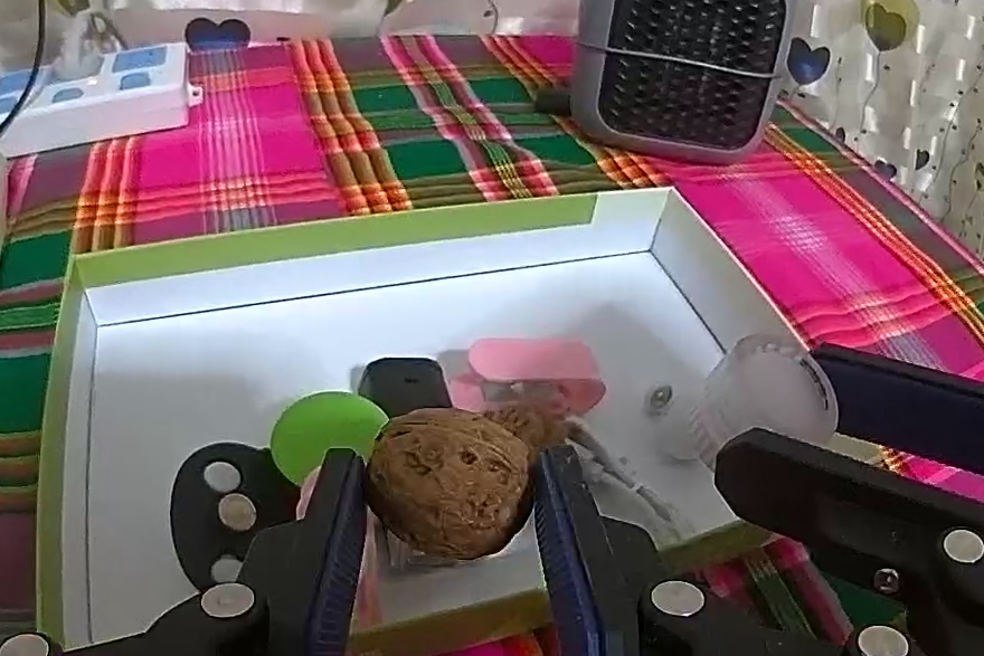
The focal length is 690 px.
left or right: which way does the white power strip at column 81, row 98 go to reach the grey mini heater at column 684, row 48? right
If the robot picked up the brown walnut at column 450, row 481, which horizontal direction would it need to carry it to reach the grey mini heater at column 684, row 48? right
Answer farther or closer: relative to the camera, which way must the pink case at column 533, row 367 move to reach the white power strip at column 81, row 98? farther
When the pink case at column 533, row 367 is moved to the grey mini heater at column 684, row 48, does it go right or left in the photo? right
